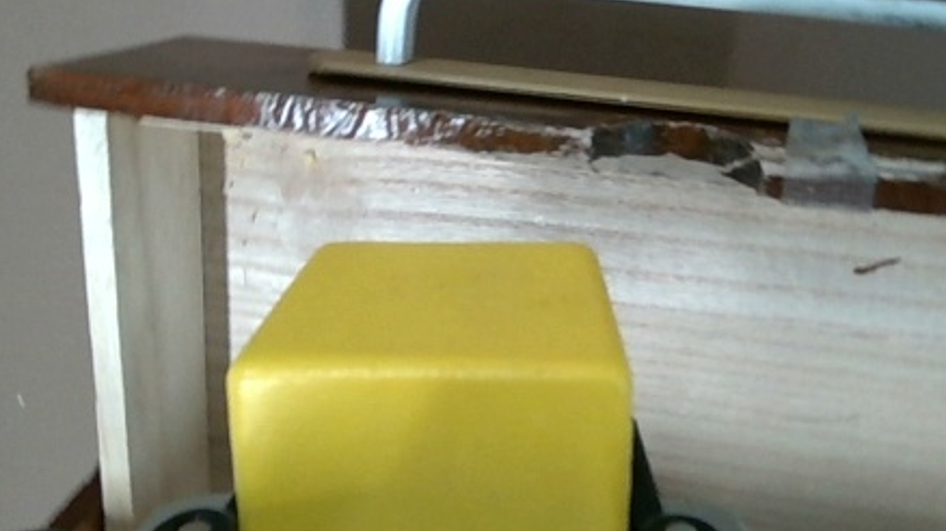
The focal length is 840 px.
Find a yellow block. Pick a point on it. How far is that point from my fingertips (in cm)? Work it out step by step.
Where the fingertips would meet: pixel (464, 460), depth ~ 16.4 cm
Yellow block: pixel (430, 391), depth ~ 10.2 cm
Forward = object depth - fingertip depth = 10.2 - 16.4 = -6.2 cm
Right of the fingertips ~ 0.0 cm
Down from the fingertips ~ -3.1 cm
Distance = sqrt(forward**2 + right**2 + down**2) = sqrt((-6.2)**2 + 0.0**2 + (-3.1)**2) = 6.9 cm
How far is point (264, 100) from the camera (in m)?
0.201
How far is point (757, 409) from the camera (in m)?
0.287
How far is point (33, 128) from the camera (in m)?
0.425
